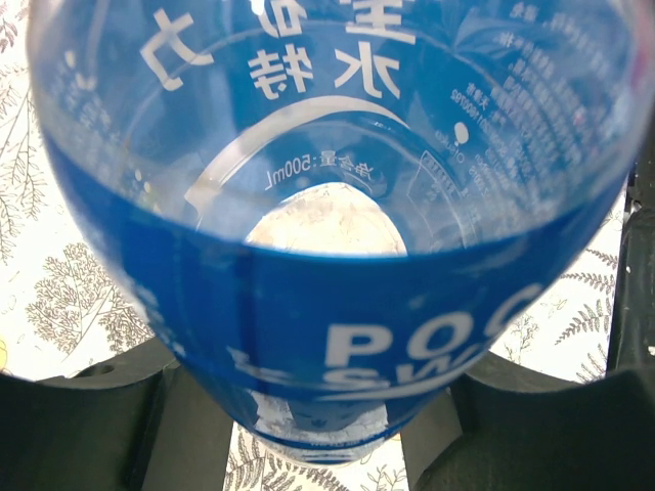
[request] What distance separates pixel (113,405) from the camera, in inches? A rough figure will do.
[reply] 2 inches
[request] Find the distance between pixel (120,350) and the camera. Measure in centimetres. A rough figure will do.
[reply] 23 centimetres
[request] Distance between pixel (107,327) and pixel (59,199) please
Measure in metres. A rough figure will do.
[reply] 0.09 metres
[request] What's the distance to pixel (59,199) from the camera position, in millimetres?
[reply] 246 millimetres
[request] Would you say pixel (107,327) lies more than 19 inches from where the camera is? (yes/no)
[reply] no
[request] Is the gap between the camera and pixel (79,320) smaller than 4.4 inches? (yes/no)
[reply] no
